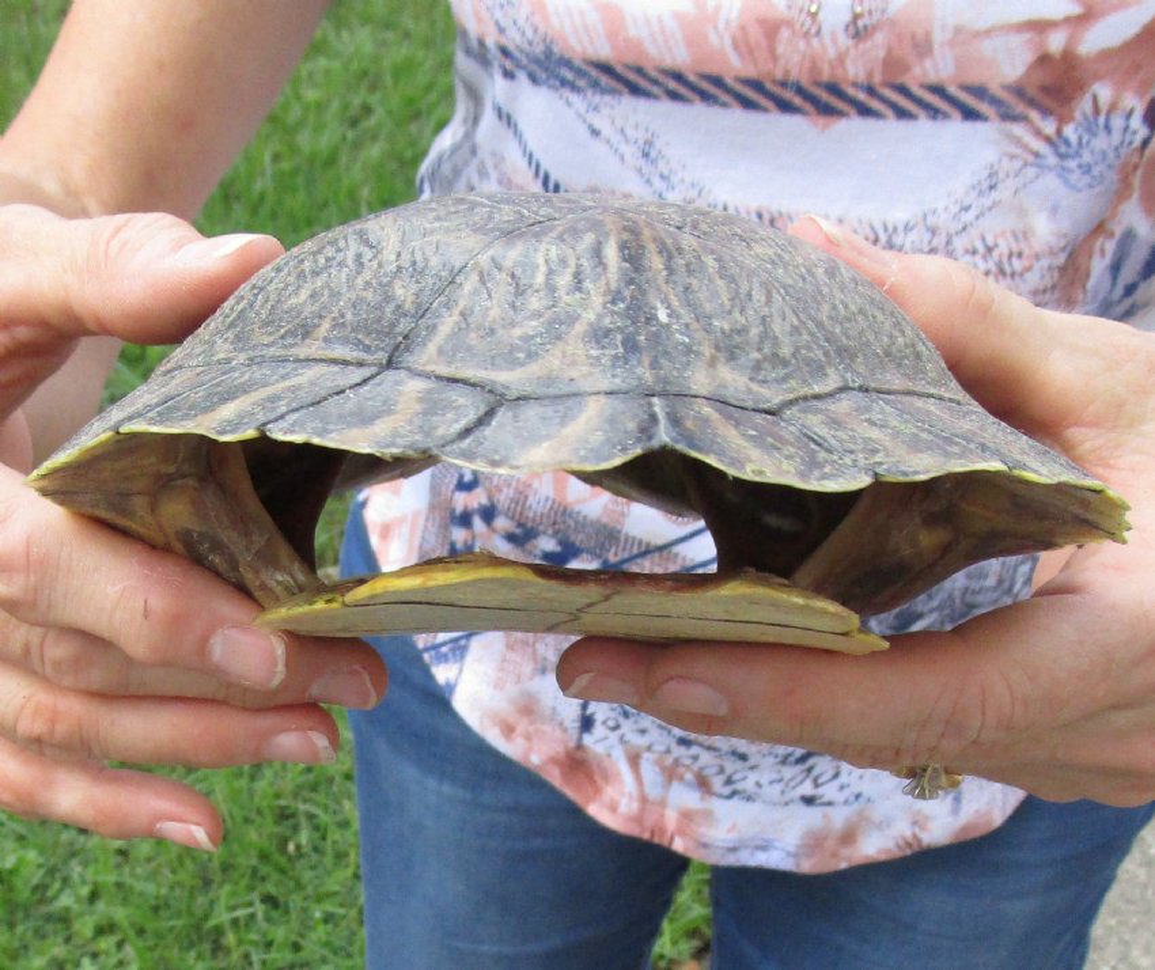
(1) Quick one: depth of the spot at pixel (779, 12)? Use a full sentence.
Solution: The image puts the spot at pixel (779, 12) at a depth of 43.8 cm.
(2) is the turtle shell located at (587, 390) nearer to camera compared to the spot at pixel (1042, 31)
(yes/no)
Solution: Yes
(3) Depth of the spot at pixel (1051, 684) from the viewer? Use a full sentence.
Solution: The spot at pixel (1051, 684) lies at roughly 39.1 cm from the camera.
(4) I'd like the distance from the camera to the spot at pixel (822, 194). Use a full sentence.
Solution: The camera sees the spot at pixel (822, 194) at a depth of 46.2 cm.
